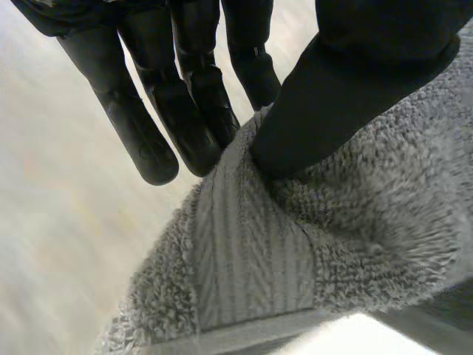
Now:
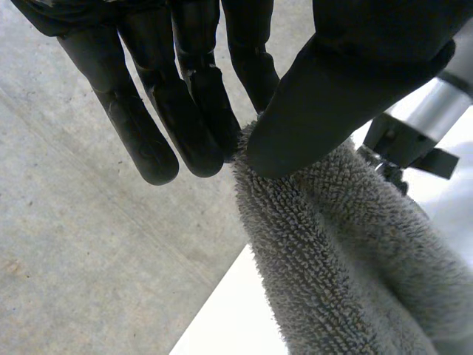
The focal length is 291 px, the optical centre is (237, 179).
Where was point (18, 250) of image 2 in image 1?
[119, 190]
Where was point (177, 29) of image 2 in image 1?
on the gripper
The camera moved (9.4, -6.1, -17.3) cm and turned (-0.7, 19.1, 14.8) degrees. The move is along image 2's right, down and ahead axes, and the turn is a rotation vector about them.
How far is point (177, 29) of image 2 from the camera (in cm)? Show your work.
In image 1: it moves with the camera, so can't triangulate
Depth by eye ≈ 13.1 cm
